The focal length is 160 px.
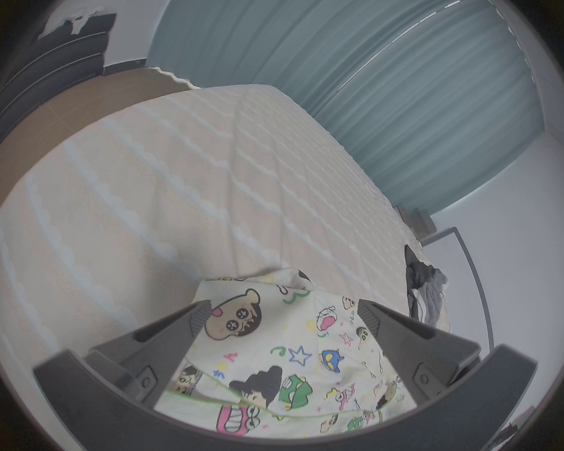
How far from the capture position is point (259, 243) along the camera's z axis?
0.21 m

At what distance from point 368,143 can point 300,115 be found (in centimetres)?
71.7

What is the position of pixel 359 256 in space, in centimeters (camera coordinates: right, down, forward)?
(19.7, 7.9, 37.2)

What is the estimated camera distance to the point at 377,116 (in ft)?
2.96

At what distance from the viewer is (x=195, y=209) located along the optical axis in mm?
179

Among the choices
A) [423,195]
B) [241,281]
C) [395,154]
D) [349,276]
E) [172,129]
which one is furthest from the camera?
[423,195]

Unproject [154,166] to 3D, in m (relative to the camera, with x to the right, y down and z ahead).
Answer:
(-0.171, -0.079, 0.167)

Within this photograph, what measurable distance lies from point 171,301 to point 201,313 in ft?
0.23

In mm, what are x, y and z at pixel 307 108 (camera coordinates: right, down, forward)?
(185, -869, 986)

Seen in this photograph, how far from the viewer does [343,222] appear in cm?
40.0

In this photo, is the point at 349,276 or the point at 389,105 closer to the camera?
the point at 349,276

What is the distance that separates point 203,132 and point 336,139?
3.846 feet

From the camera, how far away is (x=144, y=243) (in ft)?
0.42

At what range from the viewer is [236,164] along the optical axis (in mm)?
259

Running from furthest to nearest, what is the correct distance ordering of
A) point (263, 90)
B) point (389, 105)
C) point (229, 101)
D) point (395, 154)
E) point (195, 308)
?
1. point (395, 154)
2. point (389, 105)
3. point (263, 90)
4. point (229, 101)
5. point (195, 308)

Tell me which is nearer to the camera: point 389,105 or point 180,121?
point 180,121

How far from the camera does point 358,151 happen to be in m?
1.14

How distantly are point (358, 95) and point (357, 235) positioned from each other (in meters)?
1.08

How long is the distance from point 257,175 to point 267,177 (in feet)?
0.07

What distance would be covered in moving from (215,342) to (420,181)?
1.82 meters

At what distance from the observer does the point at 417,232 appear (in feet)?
4.56

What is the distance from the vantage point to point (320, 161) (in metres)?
0.52

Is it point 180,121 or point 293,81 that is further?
point 293,81
